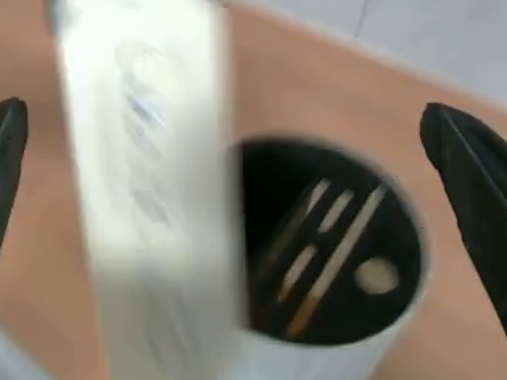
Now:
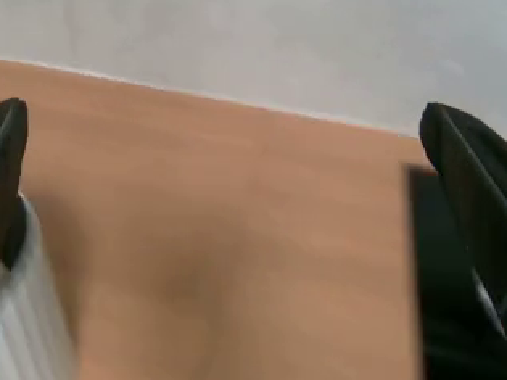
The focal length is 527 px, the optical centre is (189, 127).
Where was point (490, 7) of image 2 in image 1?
out of view
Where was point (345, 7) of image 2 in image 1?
out of view
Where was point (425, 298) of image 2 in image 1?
out of view
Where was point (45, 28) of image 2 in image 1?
out of view
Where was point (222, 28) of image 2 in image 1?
out of view
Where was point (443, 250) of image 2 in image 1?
out of view
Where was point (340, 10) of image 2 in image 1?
out of view
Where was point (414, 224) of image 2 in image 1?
out of view
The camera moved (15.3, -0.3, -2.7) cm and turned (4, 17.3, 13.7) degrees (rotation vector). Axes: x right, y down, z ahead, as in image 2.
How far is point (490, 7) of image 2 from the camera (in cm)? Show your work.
In image 1: out of view, so can't triangulate
Depth by eye ≈ 59.0 cm
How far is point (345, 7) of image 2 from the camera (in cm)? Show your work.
In image 1: out of view, so can't triangulate
Depth by eye ≈ 62.9 cm
